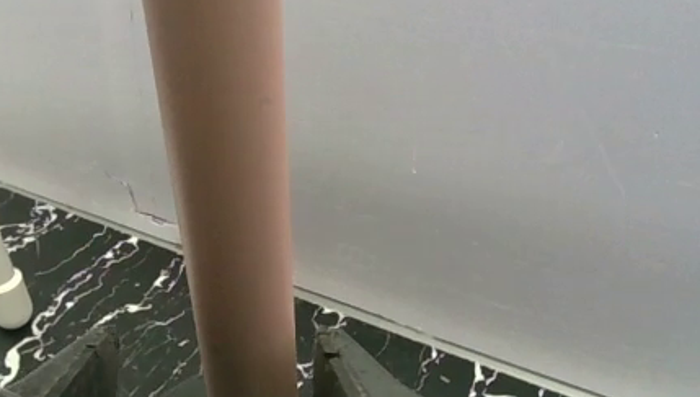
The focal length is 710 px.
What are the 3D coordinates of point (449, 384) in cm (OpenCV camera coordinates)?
(7.1, 13.5, 51.9)

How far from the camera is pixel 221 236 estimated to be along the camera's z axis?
112 millimetres

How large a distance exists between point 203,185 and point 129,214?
59.7 centimetres

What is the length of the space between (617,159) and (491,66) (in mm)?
93

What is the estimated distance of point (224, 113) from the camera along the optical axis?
101mm

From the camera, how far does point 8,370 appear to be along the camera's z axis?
0.51m

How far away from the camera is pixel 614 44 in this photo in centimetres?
42.3

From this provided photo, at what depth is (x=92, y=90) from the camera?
2.044 ft

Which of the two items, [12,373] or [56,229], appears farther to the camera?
[56,229]

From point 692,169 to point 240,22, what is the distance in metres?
0.40

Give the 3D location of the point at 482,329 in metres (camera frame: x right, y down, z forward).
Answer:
(0.098, 0.100, 0.552)

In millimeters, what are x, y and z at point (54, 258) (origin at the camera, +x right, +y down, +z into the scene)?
(-274, 55, 624)

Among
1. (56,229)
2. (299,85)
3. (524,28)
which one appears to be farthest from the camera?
(56,229)

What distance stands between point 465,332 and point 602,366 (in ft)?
0.32

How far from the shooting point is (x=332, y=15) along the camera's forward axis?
1.603ft

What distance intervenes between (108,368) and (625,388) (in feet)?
1.51

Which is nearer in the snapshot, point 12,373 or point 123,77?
point 12,373

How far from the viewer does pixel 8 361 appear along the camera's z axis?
516mm

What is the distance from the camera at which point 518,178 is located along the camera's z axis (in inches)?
19.10

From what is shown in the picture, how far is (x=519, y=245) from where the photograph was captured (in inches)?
19.98

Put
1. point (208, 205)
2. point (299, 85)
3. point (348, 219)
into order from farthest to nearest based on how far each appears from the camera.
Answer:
point (348, 219), point (299, 85), point (208, 205)

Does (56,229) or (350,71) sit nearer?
(350,71)

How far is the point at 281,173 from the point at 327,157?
43.2 cm
